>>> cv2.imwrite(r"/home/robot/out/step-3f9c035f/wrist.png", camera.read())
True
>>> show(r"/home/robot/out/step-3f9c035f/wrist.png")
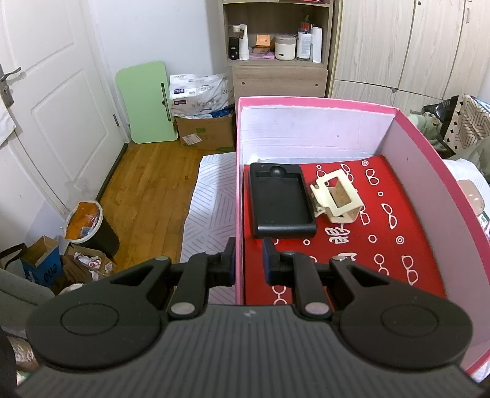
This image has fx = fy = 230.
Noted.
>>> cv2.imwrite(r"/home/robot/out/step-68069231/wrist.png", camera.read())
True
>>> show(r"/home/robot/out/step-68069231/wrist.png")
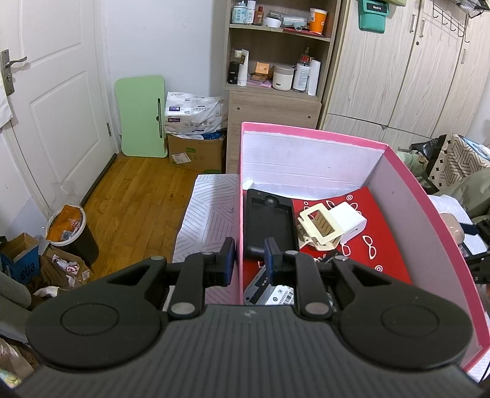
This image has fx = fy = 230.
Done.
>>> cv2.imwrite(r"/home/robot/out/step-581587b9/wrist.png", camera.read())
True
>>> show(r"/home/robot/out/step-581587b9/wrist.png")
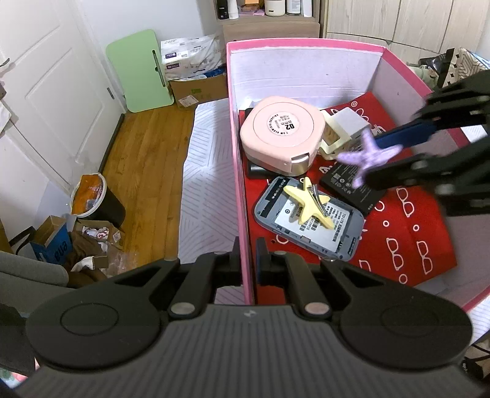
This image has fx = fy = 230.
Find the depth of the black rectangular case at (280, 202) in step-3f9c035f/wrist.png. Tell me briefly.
The black rectangular case at (280, 202) in step-3f9c035f/wrist.png sits about 23.2 centimetres away.
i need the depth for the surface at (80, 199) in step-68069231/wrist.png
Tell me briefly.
About 112.8 centimetres.
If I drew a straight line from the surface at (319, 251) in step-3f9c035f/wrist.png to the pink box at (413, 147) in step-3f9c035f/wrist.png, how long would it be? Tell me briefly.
About 16.8 centimetres.
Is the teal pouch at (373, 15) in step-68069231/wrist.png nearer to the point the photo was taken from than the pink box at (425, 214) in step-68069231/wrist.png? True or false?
False
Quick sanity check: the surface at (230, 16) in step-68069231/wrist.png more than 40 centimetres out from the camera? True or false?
True
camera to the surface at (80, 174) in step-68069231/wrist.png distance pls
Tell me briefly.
I'd say 111.3 centimetres.
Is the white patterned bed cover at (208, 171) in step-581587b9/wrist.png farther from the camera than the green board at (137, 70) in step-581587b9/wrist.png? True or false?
False
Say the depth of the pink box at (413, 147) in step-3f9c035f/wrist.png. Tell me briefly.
Around 21.6 centimetres.
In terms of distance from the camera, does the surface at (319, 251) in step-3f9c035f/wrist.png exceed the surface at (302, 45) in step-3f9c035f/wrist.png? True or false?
False
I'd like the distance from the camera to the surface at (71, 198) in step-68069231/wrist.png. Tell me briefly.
Looks like 102.4 centimetres.
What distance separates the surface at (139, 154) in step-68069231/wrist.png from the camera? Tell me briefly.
Maybe 153.7 centimetres.
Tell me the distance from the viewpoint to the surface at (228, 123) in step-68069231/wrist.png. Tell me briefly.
About 112.9 centimetres.
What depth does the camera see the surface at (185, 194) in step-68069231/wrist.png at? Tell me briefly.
130.7 centimetres.
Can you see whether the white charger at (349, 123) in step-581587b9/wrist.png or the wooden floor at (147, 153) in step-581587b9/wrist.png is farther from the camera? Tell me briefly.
That's the wooden floor.
